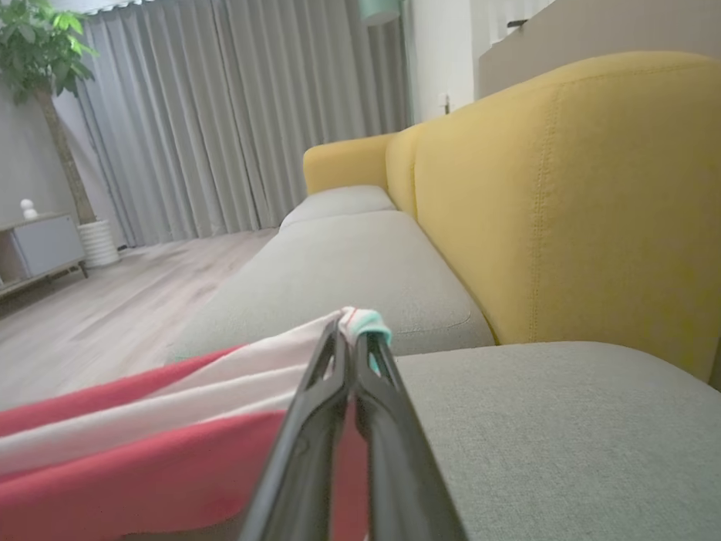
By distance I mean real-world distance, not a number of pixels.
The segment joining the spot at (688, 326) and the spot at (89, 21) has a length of four hundred fifty-two centimetres.
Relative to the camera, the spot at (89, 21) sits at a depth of three hundred twenty-eight centimetres.
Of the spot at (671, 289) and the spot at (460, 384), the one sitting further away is the spot at (671, 289).
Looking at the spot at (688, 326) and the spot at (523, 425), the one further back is the spot at (688, 326).
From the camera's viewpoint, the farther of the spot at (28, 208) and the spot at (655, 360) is the spot at (28, 208).
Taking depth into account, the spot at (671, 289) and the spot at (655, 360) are seventeen centimetres apart.
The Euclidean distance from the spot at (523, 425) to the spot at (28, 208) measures three hundred thirty-seven centimetres.
